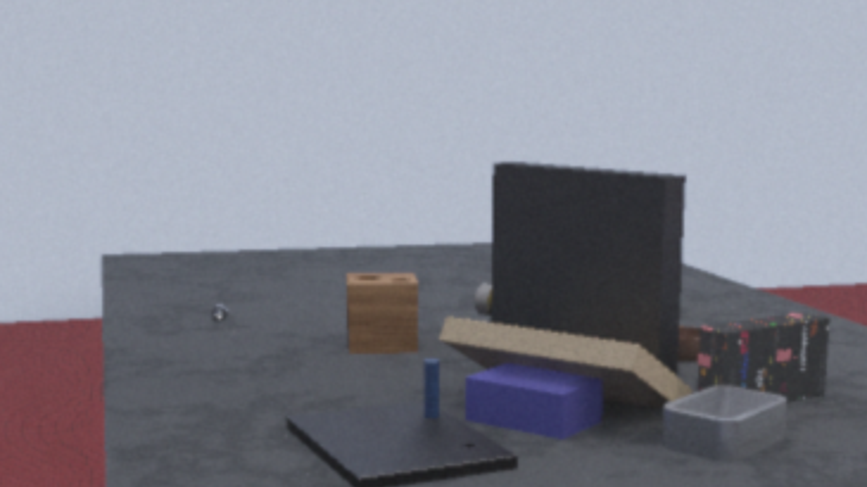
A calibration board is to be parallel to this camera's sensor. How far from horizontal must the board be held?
82°
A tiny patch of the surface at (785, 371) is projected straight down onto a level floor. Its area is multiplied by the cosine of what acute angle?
90°
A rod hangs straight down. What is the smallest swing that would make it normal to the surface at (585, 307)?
90°
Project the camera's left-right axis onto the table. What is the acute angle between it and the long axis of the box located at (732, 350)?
31°
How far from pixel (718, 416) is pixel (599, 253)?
16.8 cm
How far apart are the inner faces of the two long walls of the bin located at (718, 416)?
4.7 cm
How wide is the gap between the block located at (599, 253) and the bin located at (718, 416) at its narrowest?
6.8 cm
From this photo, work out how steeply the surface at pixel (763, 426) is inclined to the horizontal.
89°
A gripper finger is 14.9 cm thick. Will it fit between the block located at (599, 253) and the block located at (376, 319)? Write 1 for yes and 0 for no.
0
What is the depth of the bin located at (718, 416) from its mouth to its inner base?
2.2 cm
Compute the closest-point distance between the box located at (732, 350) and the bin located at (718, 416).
1.8 cm
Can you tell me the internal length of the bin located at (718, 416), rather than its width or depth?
7.4 cm
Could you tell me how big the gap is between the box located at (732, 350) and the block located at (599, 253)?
3.2 cm
